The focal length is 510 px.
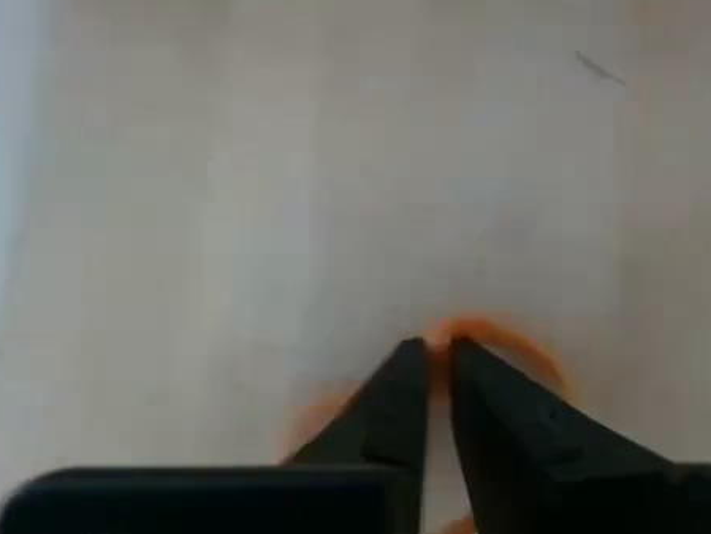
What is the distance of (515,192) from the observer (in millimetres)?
102

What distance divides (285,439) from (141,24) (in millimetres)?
98

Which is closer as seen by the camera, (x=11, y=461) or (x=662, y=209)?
(x=662, y=209)

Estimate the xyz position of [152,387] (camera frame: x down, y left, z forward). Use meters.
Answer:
(0.027, 0.045, 0.117)

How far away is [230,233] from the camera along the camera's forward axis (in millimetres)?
112

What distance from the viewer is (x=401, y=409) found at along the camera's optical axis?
0.235 feet

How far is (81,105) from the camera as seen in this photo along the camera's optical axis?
0.391ft

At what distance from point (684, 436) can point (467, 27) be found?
9.2 centimetres

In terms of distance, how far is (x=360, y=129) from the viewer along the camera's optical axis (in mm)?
108

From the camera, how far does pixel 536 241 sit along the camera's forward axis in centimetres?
10.1

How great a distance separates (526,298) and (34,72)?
0.121 meters

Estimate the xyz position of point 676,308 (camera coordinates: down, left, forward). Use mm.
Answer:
(8, -63, 95)

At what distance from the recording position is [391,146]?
107 millimetres

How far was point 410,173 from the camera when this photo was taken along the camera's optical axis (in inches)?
4.16

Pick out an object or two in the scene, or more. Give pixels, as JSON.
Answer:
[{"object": "orange rubber band", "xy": [513, 352]}]

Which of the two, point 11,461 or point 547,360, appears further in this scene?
point 11,461

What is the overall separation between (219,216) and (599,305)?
8.1cm
